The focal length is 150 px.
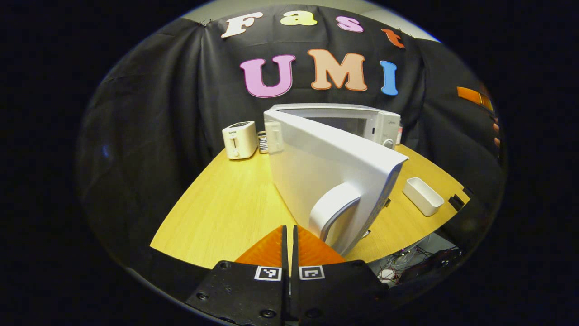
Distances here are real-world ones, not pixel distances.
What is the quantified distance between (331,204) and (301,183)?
10.2 cm

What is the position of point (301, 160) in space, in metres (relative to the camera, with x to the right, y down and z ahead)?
(0.015, -0.006, 0.193)

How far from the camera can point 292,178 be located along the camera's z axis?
0.789 ft

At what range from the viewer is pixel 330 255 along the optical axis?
83 millimetres

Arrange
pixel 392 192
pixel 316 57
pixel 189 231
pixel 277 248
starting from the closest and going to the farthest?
pixel 277 248, pixel 189 231, pixel 392 192, pixel 316 57

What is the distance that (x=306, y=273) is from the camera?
0.060 meters

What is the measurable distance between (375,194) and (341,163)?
4.2 centimetres

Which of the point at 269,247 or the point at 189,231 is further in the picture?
the point at 189,231

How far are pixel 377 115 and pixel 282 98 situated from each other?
515 mm

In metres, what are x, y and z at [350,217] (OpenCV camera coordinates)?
(0.055, 0.053, 0.114)

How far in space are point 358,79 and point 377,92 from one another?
153mm

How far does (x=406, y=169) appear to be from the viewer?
45.6cm

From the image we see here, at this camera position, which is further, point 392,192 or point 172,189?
point 172,189

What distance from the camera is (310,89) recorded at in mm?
677

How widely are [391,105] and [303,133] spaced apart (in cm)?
94.1

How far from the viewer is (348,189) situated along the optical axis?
11.0 cm

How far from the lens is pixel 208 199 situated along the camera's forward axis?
0.351m

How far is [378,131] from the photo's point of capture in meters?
0.372

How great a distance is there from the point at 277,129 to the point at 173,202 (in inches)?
24.07

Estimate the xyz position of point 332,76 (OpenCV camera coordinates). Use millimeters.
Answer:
(237, -550, 629)

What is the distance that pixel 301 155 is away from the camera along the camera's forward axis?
0.185 meters

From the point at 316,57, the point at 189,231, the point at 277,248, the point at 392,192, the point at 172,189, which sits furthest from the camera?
the point at 316,57

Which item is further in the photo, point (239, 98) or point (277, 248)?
point (239, 98)
